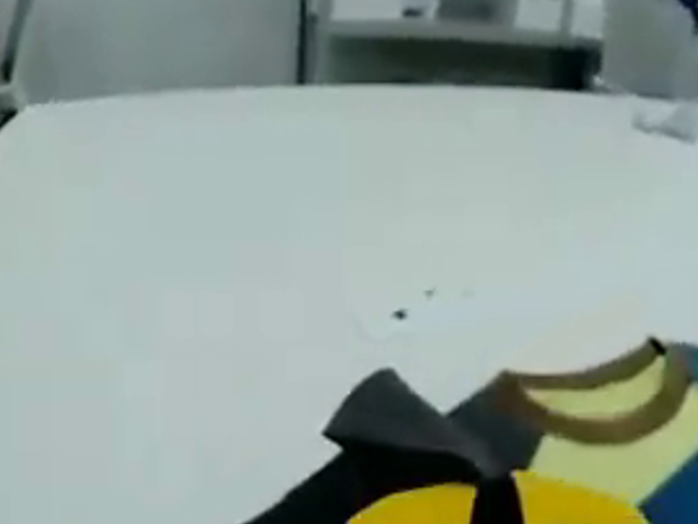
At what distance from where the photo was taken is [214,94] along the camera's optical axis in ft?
2.69

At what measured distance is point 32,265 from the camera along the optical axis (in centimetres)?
41.0

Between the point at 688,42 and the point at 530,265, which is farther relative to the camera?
the point at 688,42

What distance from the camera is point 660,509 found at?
22.4 centimetres

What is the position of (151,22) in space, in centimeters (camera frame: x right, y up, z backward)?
(-92.3, 100.9, -216.8)

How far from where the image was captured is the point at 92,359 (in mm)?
327

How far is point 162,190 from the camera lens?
0.53m

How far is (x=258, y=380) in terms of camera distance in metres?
0.32

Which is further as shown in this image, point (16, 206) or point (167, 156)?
point (167, 156)

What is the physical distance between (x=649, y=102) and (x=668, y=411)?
91.3 cm

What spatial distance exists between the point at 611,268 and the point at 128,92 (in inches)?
93.11

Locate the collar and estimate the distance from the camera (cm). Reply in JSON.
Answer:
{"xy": [598, 395], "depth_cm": 29.8}

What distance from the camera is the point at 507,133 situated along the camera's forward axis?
0.71 m

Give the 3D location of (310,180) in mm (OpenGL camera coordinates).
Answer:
(-41, 82, -560)

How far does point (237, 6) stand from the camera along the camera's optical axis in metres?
2.23

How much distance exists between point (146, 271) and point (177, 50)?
2157 mm

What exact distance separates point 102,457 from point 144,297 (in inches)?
5.71

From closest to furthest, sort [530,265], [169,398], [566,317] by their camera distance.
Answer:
[169,398] → [566,317] → [530,265]
